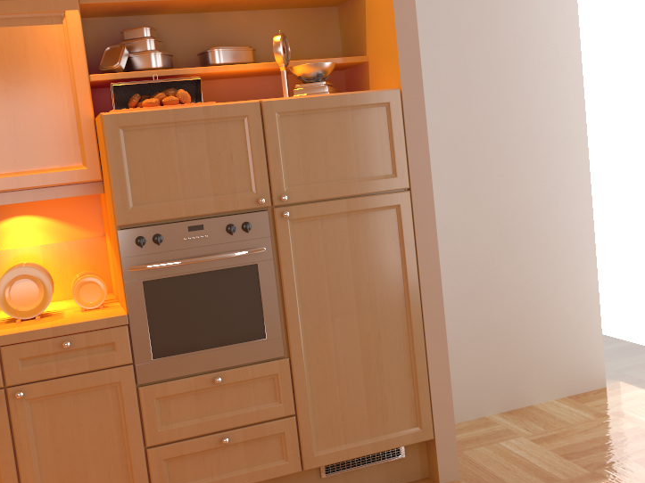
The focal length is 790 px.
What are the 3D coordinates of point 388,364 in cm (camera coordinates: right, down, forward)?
(28, 51, 331)

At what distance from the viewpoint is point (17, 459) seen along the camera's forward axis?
2.83 m

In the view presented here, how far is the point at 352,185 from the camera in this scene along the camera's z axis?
3187 mm

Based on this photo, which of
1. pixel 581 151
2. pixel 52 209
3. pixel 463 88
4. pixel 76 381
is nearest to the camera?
pixel 76 381

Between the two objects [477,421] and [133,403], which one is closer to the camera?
[133,403]

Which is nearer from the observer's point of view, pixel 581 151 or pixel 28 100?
pixel 28 100

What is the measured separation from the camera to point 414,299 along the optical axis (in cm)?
332

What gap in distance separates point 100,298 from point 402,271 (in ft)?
4.02

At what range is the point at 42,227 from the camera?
3362 millimetres

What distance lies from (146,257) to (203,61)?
3.13 feet

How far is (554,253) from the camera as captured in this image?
426cm

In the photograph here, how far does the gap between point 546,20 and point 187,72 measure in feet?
6.57

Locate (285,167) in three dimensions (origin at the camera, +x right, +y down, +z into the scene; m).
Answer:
(-0.15, -0.29, 3.09)

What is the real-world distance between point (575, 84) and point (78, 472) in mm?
3105

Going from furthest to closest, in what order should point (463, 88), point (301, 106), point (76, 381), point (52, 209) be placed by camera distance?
point (463, 88) → point (52, 209) → point (301, 106) → point (76, 381)

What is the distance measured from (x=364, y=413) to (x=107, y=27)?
6.48ft

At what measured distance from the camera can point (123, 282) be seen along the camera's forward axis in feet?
9.60

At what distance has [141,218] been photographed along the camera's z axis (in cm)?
291

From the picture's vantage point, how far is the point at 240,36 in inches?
141

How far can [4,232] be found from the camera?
3312 millimetres

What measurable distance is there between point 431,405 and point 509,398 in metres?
1.00

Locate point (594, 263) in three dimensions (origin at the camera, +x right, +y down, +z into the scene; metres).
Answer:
(1.49, 0.12, 4.35)
